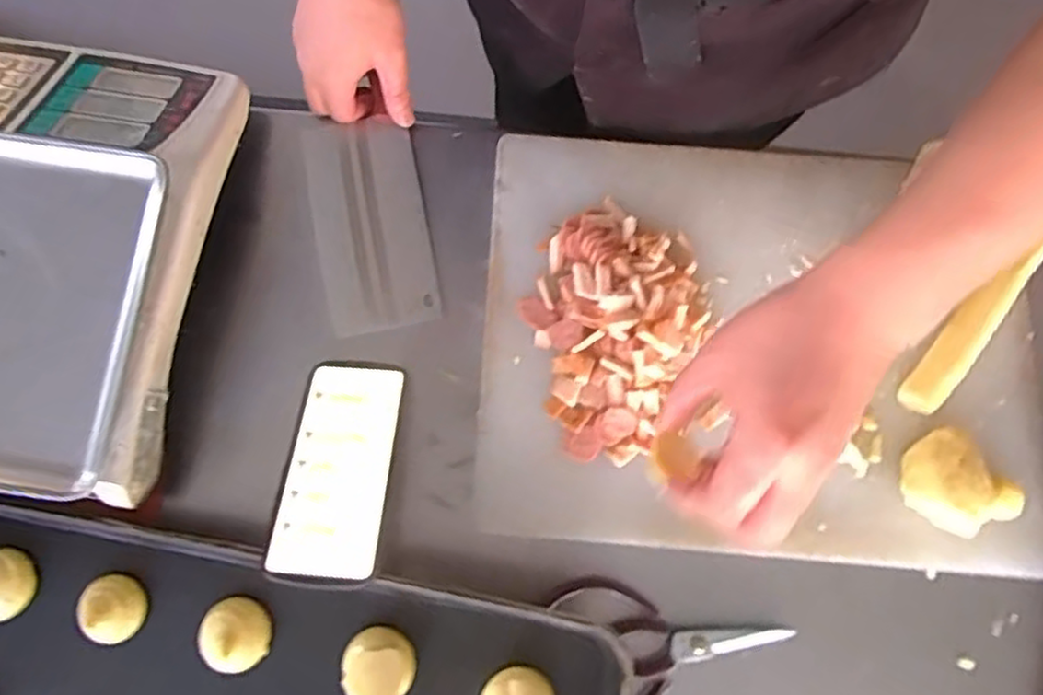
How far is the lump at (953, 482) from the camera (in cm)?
53.2
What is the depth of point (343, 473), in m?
0.519
